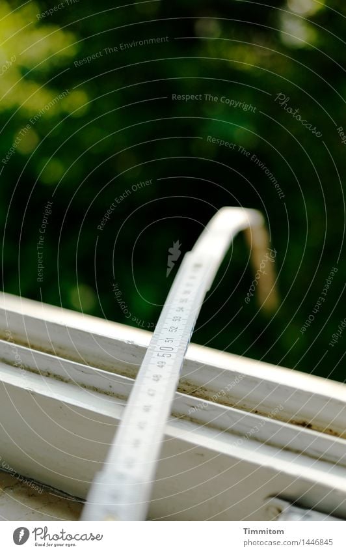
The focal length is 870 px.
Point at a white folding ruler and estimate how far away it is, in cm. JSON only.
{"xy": [165, 371], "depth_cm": 36.5}
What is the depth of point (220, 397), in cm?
38.2
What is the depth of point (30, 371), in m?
0.40
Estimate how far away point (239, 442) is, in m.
0.37
